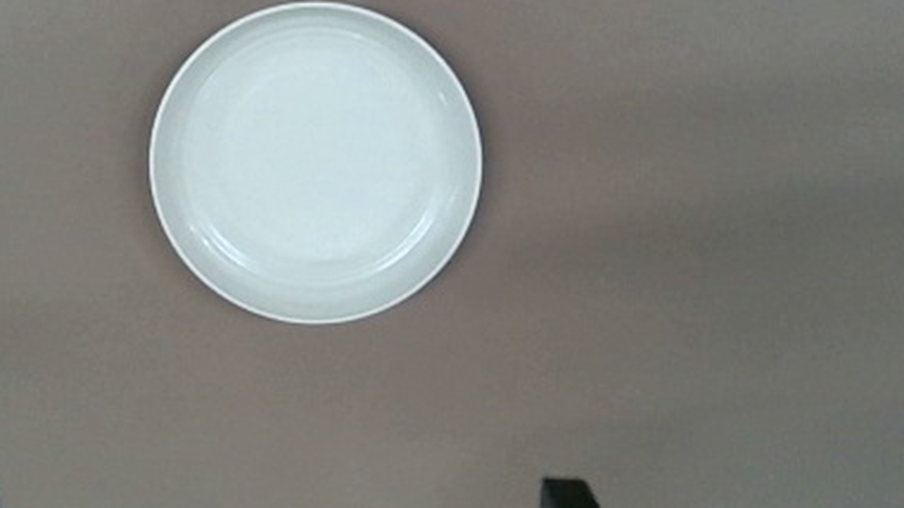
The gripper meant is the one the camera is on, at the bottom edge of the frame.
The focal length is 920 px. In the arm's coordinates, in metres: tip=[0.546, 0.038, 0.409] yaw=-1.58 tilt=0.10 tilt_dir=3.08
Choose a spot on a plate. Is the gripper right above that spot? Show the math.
Plate: pixel (314, 160)
Spot straight below the gripper: (316, 118)
Offset right in the image ≈ -0.002 m
Offset up in the image ≈ -0.026 m
Image right, in the arm's axes = (cos(yaw), sin(yaw)) = (cos(-1.58), sin(-1.58)) = (-0.009, -1.000)
Image up, in the arm's axes = (-sin(yaw), cos(yaw)) = (1.000, -0.009)
Move = offset right × image right + offset up × image up = -0.002 × (-0.009, -1.000) + (-0.026) × (1.000, -0.009) = (-0.026, 0.002) m
Goal = tip + move = (0.546, 0.038) + (-0.026, 0.002) = (0.520, 0.040) m
Length of the move = √((-0.026)² + 0.002²) = 0.026 m
Lined up (within 0.02 m)? 0.026 ≥ 0.02, so no
